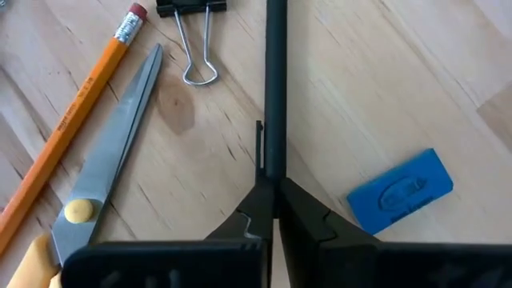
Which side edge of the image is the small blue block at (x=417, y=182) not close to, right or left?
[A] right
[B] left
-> [B]
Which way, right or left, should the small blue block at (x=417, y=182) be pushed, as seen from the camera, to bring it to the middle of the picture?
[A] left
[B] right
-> [A]
